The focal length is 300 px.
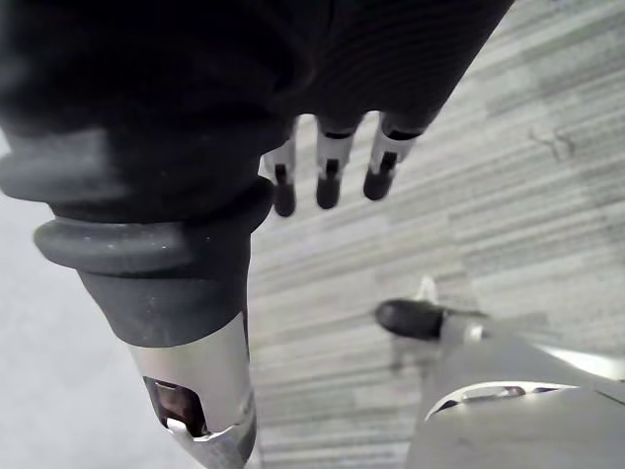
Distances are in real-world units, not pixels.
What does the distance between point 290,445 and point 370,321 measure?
30.2 cm

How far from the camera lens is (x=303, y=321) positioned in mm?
623

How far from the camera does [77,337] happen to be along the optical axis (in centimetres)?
42.5

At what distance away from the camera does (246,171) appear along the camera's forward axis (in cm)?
6.1

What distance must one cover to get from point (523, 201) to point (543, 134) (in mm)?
120

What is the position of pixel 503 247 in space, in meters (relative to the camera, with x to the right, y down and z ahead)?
(0.322, 0.022, 0.515)

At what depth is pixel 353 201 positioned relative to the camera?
62.8 centimetres

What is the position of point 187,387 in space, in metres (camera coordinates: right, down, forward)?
(-0.032, 0.039, 0.074)

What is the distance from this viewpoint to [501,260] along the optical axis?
0.512 meters

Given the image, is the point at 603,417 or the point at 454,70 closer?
the point at 454,70

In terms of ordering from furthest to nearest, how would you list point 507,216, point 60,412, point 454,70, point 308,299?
point 308,299, point 507,216, point 60,412, point 454,70

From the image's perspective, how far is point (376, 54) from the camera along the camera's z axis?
0.070 m

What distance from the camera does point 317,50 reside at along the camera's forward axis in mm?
63

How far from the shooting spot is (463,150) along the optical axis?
0.567m

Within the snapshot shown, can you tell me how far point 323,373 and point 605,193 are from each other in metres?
0.566

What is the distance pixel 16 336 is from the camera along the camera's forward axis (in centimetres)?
35.9

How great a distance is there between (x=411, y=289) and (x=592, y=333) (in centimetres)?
26.5

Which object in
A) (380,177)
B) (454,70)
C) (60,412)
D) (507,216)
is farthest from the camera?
(507,216)

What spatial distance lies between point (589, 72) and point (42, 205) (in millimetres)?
907

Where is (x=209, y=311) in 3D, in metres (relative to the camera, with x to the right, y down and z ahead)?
(-0.023, 0.017, 0.066)

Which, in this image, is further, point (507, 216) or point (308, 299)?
point (308, 299)

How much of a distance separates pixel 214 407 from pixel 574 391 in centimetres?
17.5

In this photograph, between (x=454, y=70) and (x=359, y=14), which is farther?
(x=454, y=70)
